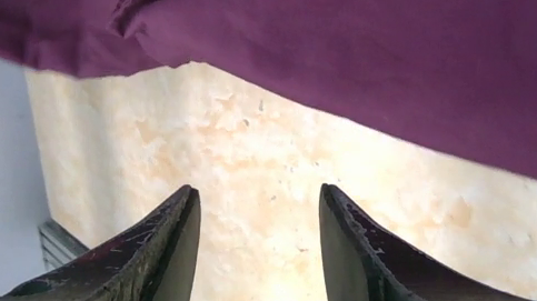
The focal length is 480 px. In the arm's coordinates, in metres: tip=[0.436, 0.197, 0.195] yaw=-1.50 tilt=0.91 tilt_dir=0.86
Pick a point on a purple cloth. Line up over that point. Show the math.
Purple cloth: at (481, 2)
Where the gripper would land: (406, 130)
Gap right in the image ≈ 0.024 m
Gap up in the image ≈ 0.057 m
Image right, in the arm's axes = (cos(yaw), sin(yaw)) = (cos(-1.50), sin(-1.50)) = (0.071, -0.997)
Image up, in the arm's axes = (-sin(yaw), cos(yaw)) = (0.997, 0.071)
Move = gap right × image right + gap up × image up = 0.024 × (0.071, -0.997) + 0.057 × (0.997, 0.071) = (0.059, -0.020) m
New position = tip + move = (0.436, 0.197) + (0.059, -0.020) = (0.495, 0.177) m
Distance to move = √(0.059² + (-0.020)²) = 0.062 m
Lined up already (within 0.02 m)? 0.062 ≥ 0.02, so no
